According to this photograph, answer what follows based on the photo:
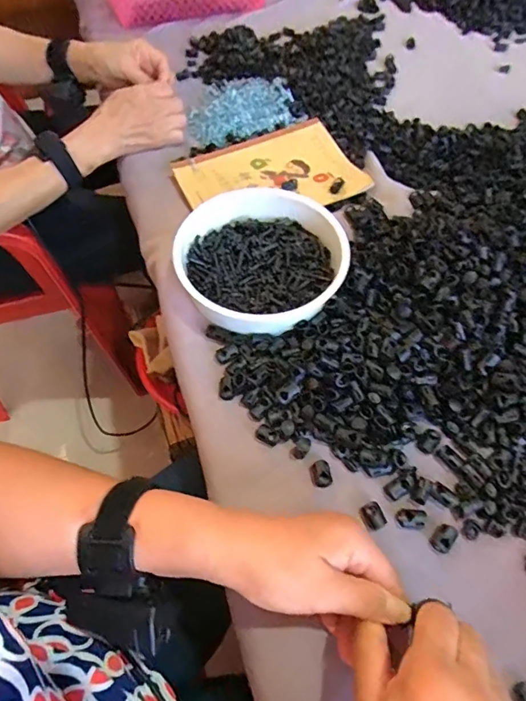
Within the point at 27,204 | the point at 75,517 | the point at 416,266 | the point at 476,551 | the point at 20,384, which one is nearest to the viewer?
the point at 75,517

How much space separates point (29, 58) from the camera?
679 mm

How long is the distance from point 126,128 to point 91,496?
1.527ft

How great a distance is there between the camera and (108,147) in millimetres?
570

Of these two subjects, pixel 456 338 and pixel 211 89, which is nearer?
pixel 456 338

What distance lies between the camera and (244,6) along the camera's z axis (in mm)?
767

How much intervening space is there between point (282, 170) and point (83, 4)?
544 mm

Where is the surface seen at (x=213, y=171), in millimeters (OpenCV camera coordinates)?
(-61, -221, 557)

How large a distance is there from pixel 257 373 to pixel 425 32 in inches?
27.81

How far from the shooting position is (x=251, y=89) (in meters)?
0.625

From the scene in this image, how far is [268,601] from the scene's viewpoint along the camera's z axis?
0.263m

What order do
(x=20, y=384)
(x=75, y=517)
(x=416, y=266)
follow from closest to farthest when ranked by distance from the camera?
1. (x=75, y=517)
2. (x=416, y=266)
3. (x=20, y=384)

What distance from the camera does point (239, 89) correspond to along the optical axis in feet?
2.062

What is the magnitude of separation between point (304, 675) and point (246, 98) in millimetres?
640

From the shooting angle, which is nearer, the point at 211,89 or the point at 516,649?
the point at 516,649

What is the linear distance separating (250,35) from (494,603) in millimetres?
790

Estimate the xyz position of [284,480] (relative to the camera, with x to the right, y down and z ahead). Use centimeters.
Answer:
(1.8, 10.5, 36.3)

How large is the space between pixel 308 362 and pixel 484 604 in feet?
0.720

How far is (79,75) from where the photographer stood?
0.613 meters

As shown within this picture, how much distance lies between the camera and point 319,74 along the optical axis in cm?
62.0

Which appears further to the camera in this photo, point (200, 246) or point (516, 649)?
point (200, 246)

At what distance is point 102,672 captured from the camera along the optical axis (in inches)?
11.66

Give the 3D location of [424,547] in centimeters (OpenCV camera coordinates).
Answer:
(12.1, 14.7, 33.8)
